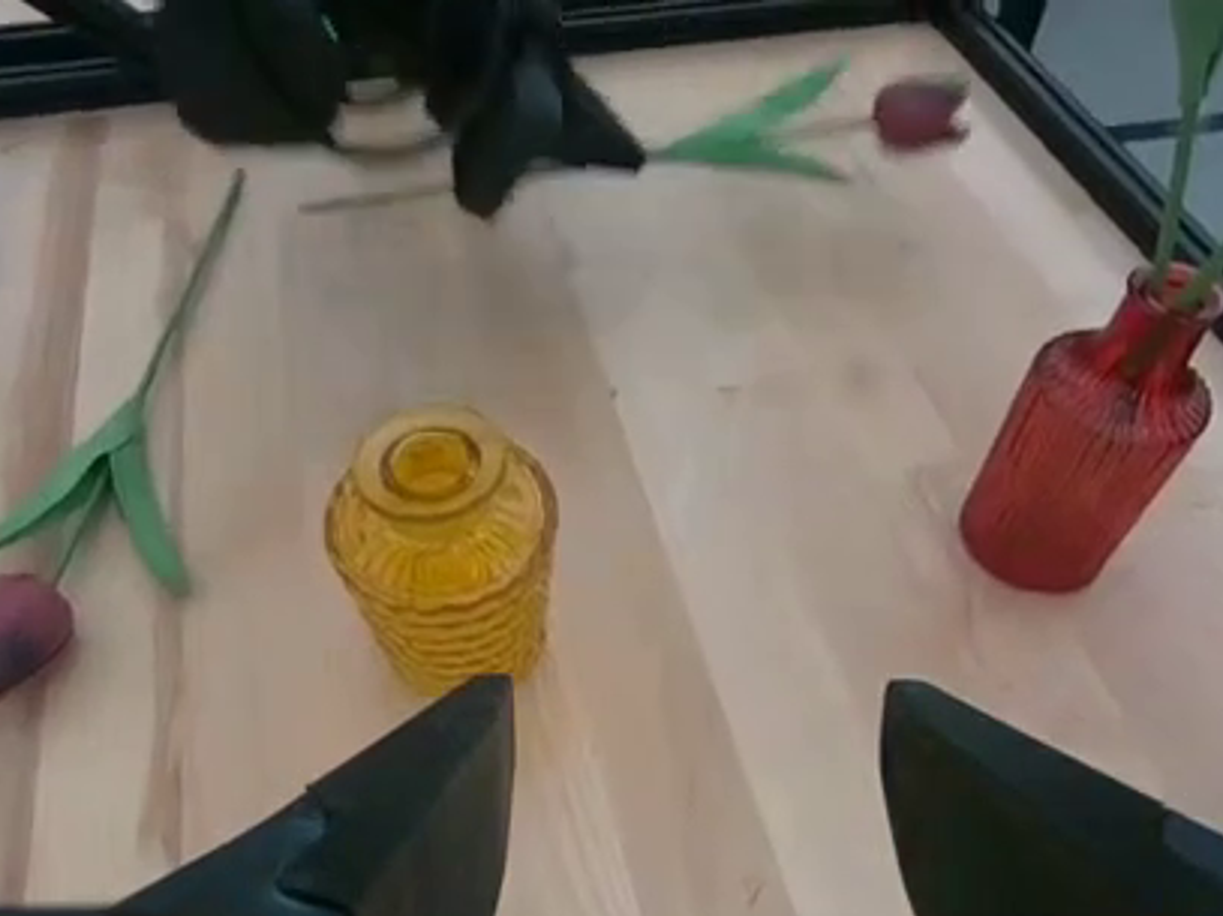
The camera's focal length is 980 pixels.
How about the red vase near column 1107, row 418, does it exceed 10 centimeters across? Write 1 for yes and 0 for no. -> 0
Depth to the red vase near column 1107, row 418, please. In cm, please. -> Roughly 31.6 centimeters
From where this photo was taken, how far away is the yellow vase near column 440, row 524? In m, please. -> Roughly 0.280 meters
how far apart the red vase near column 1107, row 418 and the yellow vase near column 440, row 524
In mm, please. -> Roughly 217 millimeters
